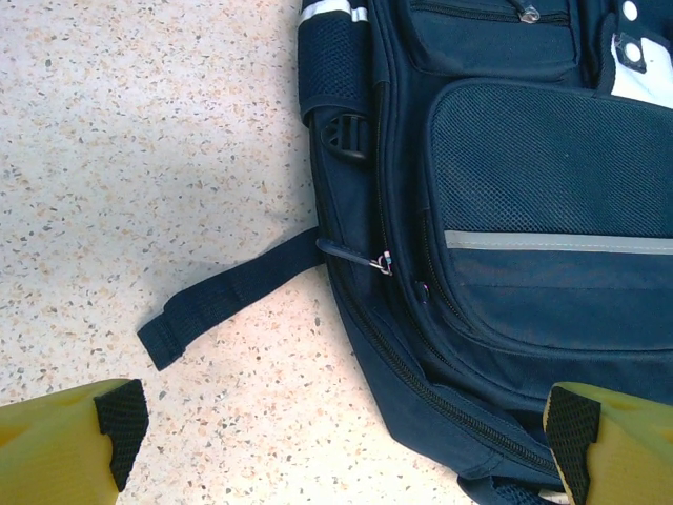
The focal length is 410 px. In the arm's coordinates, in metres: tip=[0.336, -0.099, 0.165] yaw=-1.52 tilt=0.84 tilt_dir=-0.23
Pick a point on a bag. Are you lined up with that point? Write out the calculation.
Bag: pixel (526, 210)
Spot straight below the gripper: (264, 395)
Error right in the picture ≈ 0.124 m
Error up in the picture ≈ 0.094 m
Picture right, in the arm's axes = (cos(yaw), sin(yaw)) = (cos(-1.52), sin(-1.52)) = (0.051, -0.999)
Picture up, in the arm's axes = (-sin(yaw), cos(yaw)) = (0.999, 0.051)
Move = error right × picture right + error up × picture up = 0.124 × (0.051, -0.999) + 0.094 × (0.999, 0.051) = (0.100, -0.119) m
Goal = tip + move = (0.336, -0.099) + (0.100, -0.119) = (0.436, -0.218) m
Distance to move = √(0.100² + (-0.119)²) = 0.155 m
Lined up (within 0.02 m)? 0.155 ≥ 0.02, so no
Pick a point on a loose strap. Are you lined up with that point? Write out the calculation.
Loose strap: pixel (226, 303)
Spot straight below the gripper: (264, 395)
Error right in the picture ≈ -0.026 m
Error up in the picture ≈ 0.048 m
Picture right, in the arm's axes = (cos(yaw), sin(yaw)) = (cos(-1.52), sin(-1.52)) = (0.051, -0.999)
Picture up, in the arm's axes = (-sin(yaw), cos(yaw)) = (0.999, 0.051)
Move = error right × picture right + error up × picture up = -0.026 × (0.051, -0.999) + 0.048 × (0.999, 0.051) = (0.047, 0.028) m
Goal = tip + move = (0.336, -0.099) + (0.047, 0.028) = (0.383, -0.071) m
Distance to move = √(0.047² + 0.028²) = 0.055 m
Lined up (within 0.02 m)? 0.055 ≥ 0.02, so no
